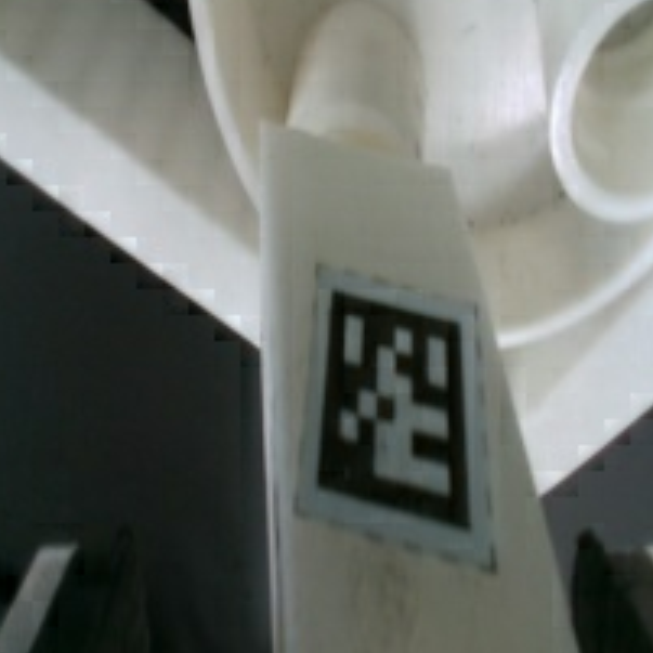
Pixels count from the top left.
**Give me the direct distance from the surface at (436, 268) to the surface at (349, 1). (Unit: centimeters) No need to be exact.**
5 cm

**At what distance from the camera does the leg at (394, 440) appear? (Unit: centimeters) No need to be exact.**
7 cm

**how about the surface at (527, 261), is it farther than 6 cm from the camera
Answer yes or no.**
yes

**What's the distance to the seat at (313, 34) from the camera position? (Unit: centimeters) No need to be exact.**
12 cm

